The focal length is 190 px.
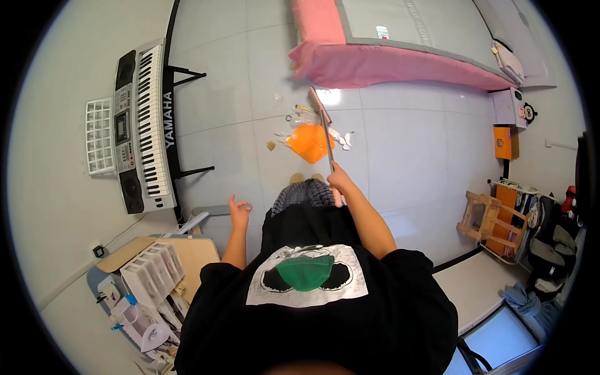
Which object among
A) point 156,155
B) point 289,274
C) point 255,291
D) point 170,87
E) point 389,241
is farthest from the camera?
point 170,87

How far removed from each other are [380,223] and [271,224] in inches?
13.53

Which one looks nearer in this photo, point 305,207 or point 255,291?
point 255,291

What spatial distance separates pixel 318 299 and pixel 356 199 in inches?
12.29

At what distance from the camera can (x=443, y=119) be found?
1.20 meters

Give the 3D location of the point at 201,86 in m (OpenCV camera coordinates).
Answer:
(-0.841, -0.812, 1.340)

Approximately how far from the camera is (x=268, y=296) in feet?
0.72

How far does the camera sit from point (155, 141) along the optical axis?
0.74 metres

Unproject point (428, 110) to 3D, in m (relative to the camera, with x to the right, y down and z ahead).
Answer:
(1.016, -0.550, 1.184)

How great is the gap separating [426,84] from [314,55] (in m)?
0.97

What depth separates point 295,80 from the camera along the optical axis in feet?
3.91

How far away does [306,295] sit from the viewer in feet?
0.75

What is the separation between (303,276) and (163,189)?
2.838 feet

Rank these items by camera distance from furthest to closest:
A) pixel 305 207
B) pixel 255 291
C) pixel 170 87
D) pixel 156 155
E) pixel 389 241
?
pixel 170 87
pixel 156 155
pixel 305 207
pixel 389 241
pixel 255 291

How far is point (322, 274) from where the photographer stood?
0.25m

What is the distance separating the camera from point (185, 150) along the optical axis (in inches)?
55.35

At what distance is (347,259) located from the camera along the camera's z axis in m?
0.27

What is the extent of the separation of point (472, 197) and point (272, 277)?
211.3cm

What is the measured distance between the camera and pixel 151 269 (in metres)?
0.58

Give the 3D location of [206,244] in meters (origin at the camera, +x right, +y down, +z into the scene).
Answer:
(-0.417, 0.285, 0.751)

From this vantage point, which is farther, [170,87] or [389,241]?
[170,87]

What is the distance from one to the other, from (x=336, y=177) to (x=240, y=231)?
33.5 centimetres
